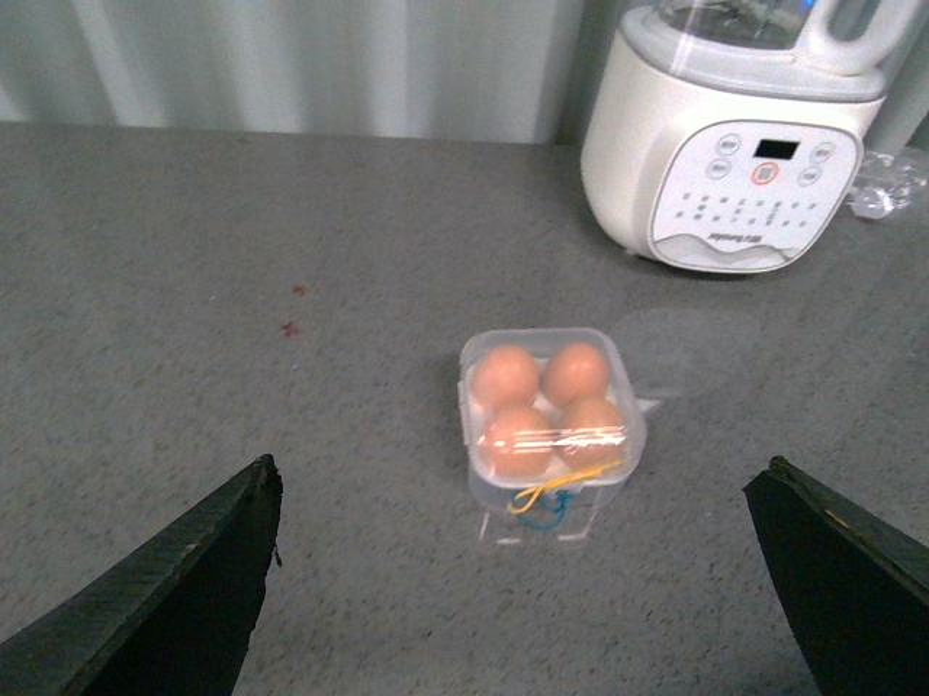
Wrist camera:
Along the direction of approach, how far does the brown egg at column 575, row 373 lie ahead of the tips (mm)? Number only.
221

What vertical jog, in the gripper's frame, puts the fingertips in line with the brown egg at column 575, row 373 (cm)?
down by 11.4

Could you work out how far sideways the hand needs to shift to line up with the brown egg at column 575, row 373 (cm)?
right by 5.9

